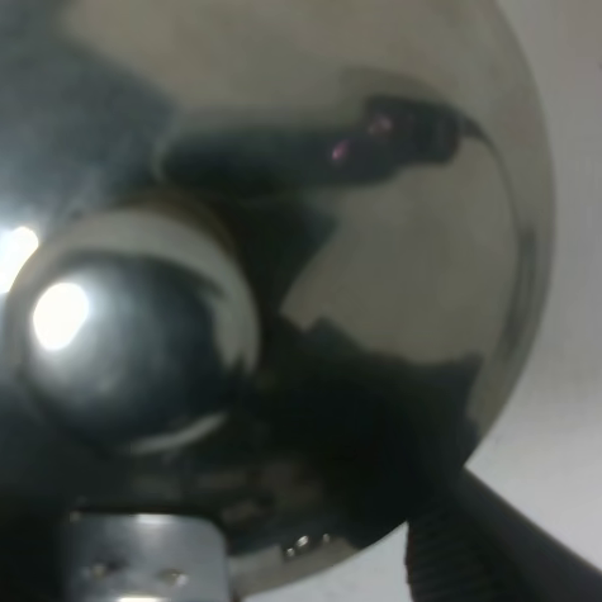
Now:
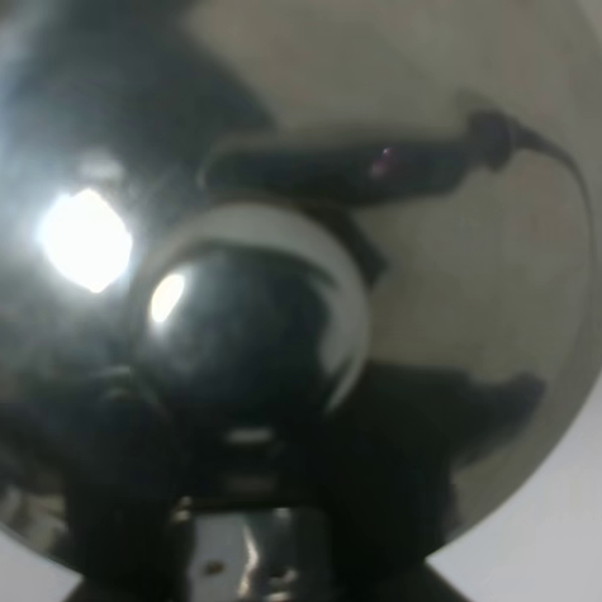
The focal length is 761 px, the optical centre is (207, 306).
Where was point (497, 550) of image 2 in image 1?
[571, 478]
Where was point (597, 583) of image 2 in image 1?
out of view
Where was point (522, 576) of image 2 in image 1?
out of view
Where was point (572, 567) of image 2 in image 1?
out of view
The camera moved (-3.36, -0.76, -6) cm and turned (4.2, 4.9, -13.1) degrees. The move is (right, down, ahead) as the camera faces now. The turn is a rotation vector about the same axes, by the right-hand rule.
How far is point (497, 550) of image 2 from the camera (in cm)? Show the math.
Same point in image 1: (571, 478)
Lens distortion: small
With the camera's turn undone = (571, 478) rotated by (-4.2, -4.9, 13.1) degrees = (448, 601)
Parallax in y = 601 − 550 = 51 px
Pixels from centre = 601 − 306 = 295 px
Depth = (focal length × move down − pixels from centre × move ahead) ÷ parallax = (761 × (-0.76) − 295 × (-6)) ÷ 51 = (-578.36 − (-1770)) ÷ 51 = 1191.64 ÷ 51 = 23.4 cm
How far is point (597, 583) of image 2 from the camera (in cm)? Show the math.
Same point in image 1: out of view, so can't triangulate
Depth by eye ≈ 23.3 cm
